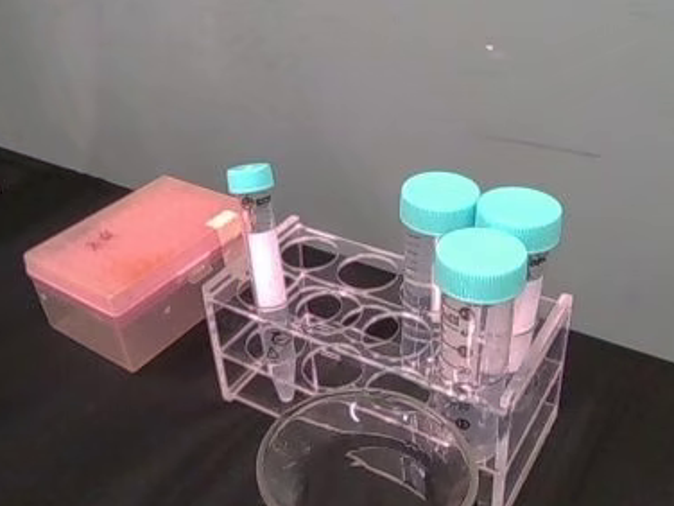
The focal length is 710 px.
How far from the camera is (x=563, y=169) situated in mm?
666

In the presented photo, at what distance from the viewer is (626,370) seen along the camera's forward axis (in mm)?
375

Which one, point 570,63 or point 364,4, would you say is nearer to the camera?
point 570,63

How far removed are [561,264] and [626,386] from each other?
36.7 cm

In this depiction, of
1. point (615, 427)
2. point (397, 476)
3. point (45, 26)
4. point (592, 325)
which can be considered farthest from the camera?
point (45, 26)

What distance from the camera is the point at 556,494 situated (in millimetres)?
323

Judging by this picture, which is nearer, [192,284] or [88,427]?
[88,427]

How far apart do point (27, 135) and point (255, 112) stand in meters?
0.530

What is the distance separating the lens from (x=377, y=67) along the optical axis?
2.352ft

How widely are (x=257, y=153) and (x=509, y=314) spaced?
25.54 inches

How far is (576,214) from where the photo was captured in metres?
0.683

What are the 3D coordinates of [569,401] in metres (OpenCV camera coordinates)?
(0.117, 0.074, 0.363)

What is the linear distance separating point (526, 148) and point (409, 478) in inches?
22.45

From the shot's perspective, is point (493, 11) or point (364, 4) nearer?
point (493, 11)

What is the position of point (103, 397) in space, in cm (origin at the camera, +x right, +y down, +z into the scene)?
(-12.8, 7.9, 38.5)

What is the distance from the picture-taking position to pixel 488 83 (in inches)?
26.05

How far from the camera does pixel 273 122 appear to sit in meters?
0.836

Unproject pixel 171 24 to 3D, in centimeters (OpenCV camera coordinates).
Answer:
(-20.3, -28.0, 84.5)

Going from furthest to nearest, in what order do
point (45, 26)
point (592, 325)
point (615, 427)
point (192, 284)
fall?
1. point (45, 26)
2. point (592, 325)
3. point (192, 284)
4. point (615, 427)

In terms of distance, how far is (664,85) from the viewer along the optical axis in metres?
0.578

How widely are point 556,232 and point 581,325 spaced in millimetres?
496

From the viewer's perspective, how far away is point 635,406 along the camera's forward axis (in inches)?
14.01

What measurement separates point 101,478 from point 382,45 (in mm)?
506
